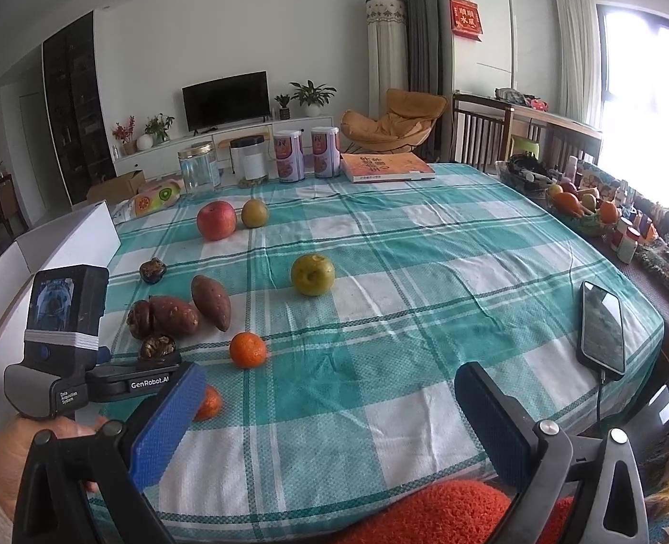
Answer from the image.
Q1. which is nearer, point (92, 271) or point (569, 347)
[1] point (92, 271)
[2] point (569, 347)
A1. 1

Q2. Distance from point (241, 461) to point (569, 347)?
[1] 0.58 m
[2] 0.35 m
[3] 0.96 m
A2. 2

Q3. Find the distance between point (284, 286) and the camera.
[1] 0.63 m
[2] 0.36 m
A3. 2

